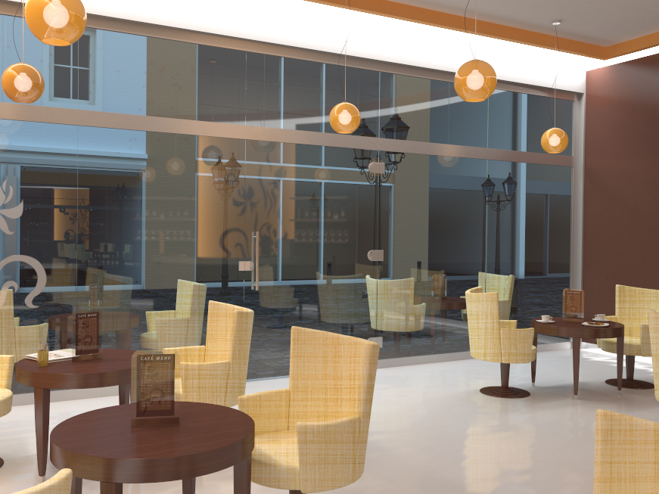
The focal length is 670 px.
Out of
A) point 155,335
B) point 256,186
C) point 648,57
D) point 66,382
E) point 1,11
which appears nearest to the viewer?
point 66,382

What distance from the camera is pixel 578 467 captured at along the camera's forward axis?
4501 mm

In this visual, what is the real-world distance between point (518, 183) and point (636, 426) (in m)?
7.08

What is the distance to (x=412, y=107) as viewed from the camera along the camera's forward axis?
7890 millimetres

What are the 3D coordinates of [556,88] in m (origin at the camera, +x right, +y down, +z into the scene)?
(3.01, -2.11, 8.93)

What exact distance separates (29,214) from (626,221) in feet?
23.1

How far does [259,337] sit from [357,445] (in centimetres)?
388

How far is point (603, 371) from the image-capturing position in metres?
7.78

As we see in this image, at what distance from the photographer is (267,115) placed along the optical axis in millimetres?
6974

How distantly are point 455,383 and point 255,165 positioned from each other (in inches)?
121

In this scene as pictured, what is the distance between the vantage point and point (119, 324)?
6.27 metres

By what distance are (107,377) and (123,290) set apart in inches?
90.6

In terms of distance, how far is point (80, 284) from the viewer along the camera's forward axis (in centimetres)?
609

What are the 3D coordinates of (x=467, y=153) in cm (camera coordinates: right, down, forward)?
(171, -116, 831)

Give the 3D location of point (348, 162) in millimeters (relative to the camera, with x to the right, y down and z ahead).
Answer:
(210, -944, 7473)

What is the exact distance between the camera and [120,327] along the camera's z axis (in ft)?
20.6

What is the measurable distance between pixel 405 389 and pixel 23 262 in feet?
12.4

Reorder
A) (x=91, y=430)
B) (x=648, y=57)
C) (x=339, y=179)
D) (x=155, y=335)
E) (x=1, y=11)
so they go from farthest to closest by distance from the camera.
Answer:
(x=648, y=57), (x=339, y=179), (x=155, y=335), (x=1, y=11), (x=91, y=430)

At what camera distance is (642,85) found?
27.8ft

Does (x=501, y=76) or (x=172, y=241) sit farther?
(x=501, y=76)

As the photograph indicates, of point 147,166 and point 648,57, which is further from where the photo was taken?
point 648,57

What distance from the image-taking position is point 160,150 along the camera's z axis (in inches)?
253

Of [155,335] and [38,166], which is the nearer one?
[38,166]
